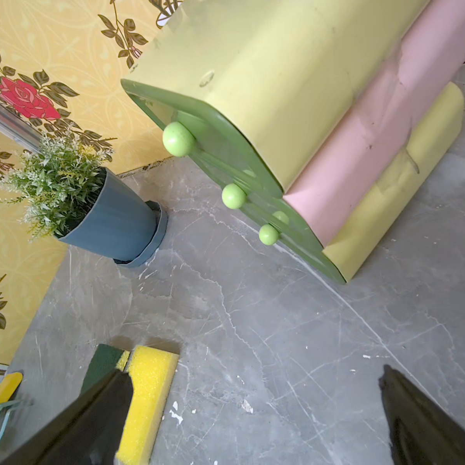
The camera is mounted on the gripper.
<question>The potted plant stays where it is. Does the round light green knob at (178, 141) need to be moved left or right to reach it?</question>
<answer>Left</answer>
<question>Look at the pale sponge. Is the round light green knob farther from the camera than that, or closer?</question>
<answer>Closer</answer>
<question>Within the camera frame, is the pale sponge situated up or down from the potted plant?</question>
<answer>Down</answer>
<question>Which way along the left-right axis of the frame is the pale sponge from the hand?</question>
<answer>Left</answer>
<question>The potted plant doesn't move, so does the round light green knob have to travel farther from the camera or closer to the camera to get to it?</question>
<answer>Farther</answer>
